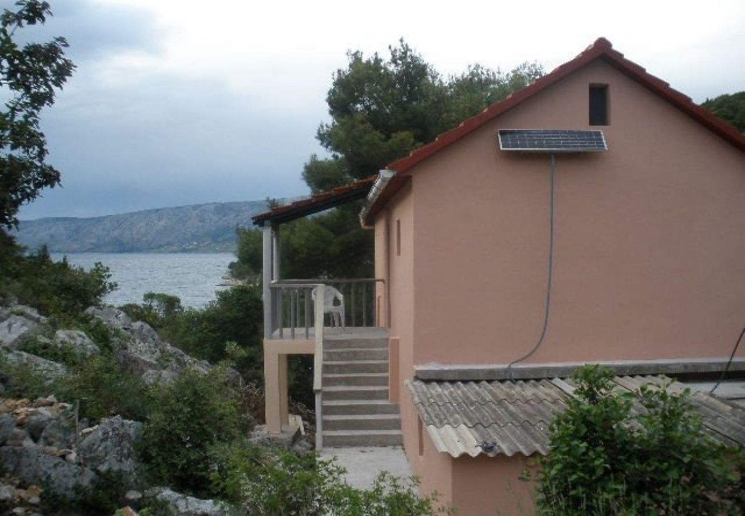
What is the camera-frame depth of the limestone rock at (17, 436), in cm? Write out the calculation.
Edges: (6, 436), (28, 436)
True size parallel to the image plane ≈ 22.0 cm
Apparent size = 28 - 6 = 22 px
Focal length ≈ 730 px
Depth = focal length · true size / apparent size = 730 · 22.0 / 22 = 730.0 cm
